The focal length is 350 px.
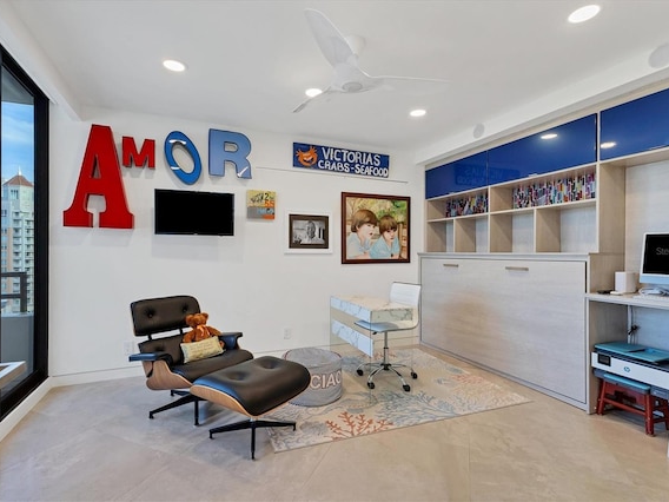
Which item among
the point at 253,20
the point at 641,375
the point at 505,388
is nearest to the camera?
the point at 253,20

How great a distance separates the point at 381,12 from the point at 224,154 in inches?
91.6

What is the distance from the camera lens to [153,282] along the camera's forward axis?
11.7 feet

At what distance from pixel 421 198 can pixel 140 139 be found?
3531 mm

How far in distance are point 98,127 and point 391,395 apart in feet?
12.1

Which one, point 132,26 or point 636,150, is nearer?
point 132,26

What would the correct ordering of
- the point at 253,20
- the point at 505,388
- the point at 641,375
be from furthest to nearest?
1. the point at 505,388
2. the point at 641,375
3. the point at 253,20

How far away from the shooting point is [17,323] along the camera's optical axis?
2.78m

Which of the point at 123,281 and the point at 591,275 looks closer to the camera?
the point at 591,275

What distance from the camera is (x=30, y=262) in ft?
9.73

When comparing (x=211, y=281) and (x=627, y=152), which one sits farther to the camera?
(x=211, y=281)

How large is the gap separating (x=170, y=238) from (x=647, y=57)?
4.22 m

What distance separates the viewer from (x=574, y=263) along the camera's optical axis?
3.01m

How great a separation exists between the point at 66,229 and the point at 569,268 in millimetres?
4531

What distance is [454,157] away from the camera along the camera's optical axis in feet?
14.8

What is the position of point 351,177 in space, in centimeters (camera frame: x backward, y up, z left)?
(-451, 94, -21)

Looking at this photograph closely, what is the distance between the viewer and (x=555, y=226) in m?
3.60

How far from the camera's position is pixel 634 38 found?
2366 mm

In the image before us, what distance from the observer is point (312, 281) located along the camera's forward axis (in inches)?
169

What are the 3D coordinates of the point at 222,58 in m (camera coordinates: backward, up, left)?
(-2.53, 1.40, 0.82)

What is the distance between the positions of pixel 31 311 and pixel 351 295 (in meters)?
3.21

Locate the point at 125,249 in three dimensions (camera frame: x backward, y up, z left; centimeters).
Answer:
(-345, 2, 210)

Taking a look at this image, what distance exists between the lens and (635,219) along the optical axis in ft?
9.92
